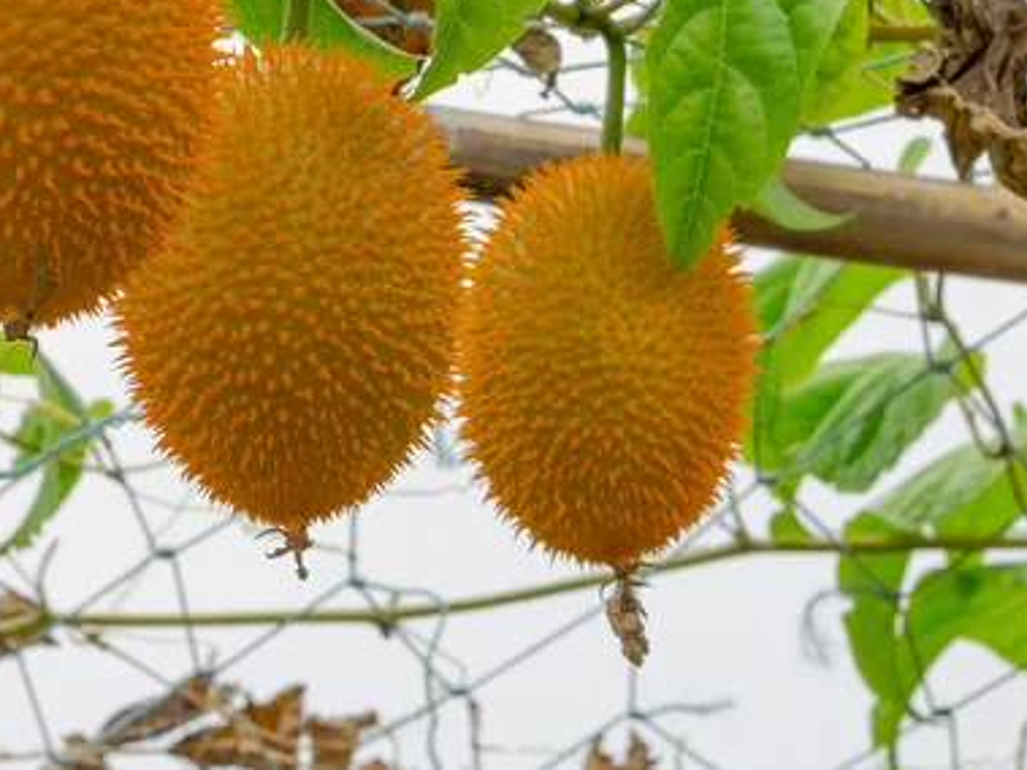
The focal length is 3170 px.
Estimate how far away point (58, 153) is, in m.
0.727
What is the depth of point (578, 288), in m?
0.904
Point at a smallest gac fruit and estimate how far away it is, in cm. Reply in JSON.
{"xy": [602, 367], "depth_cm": 89.0}
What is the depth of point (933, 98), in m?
0.991
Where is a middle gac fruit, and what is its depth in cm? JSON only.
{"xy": [304, 294], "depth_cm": 81.1}
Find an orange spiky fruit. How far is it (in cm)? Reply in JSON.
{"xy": [12, 44], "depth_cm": 72.5}
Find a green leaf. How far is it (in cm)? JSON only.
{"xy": [732, 66], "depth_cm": 85.7}
